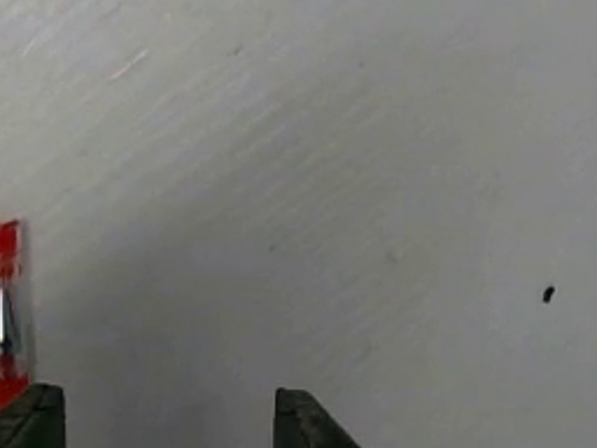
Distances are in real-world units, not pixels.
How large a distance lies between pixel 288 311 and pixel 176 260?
0.031 metres

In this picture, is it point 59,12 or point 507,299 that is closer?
point 59,12

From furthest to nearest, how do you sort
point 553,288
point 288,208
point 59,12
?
1. point 553,288
2. point 288,208
3. point 59,12

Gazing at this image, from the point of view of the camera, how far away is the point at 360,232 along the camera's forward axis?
8.93 inches

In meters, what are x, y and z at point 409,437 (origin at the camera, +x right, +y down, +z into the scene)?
(0.029, 0.056, 0.239)

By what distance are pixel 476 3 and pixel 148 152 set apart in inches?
3.35

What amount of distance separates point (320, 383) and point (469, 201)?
2.29 inches

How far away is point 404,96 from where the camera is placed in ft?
0.736

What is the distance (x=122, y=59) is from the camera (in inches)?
8.11

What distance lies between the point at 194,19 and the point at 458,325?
0.329ft

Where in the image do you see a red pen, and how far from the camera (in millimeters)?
(1, 309), 203 millimeters

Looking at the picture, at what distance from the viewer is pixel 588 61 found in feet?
0.772

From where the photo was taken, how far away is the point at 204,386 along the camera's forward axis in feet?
0.731

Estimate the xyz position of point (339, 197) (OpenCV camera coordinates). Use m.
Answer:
(0.009, -0.006, 0.224)

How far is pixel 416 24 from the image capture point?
0.222 m

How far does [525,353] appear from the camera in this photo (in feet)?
0.800

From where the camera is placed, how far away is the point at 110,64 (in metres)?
0.206

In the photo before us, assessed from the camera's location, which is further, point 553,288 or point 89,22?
point 553,288
